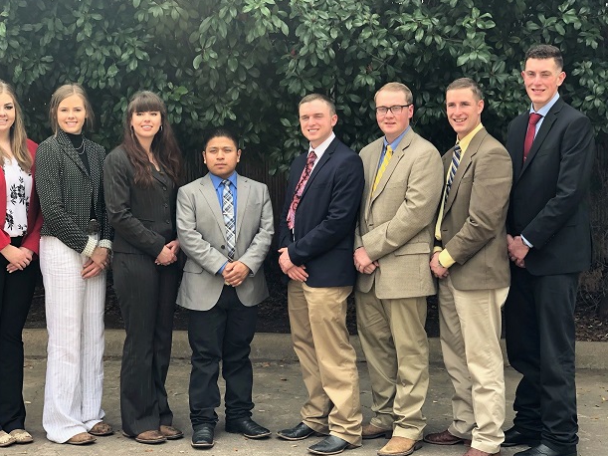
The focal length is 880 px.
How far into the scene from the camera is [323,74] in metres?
6.56

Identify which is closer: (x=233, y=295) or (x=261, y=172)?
(x=233, y=295)

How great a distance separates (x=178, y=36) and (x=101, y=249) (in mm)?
1899

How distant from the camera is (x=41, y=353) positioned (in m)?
7.66

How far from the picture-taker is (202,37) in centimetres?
633

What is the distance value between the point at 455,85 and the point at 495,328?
1.42m

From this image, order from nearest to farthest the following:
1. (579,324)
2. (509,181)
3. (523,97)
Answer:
(509,181) → (523,97) → (579,324)

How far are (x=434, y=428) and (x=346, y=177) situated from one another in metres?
1.75

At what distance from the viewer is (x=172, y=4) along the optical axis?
6203mm

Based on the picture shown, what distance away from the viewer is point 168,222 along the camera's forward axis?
216 inches

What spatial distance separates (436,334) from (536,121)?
3.38 metres

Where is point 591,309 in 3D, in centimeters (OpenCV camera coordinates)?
(276, 78, 854)

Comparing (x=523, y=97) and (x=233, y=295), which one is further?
(x=523, y=97)

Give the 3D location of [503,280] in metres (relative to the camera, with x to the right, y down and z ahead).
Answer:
(1.14, 0.30, 5.08)

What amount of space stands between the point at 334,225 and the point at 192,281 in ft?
3.20

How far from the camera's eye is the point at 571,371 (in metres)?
5.07

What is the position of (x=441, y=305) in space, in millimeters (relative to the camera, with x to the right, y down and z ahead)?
(826, 464, 5337)

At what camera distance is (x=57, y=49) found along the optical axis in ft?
21.7

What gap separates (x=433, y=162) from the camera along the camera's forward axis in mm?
5171

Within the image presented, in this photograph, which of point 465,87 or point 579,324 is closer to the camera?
point 465,87

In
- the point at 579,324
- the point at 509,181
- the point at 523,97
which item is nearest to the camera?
the point at 509,181

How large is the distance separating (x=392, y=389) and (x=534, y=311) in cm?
98

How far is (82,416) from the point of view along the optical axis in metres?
5.56
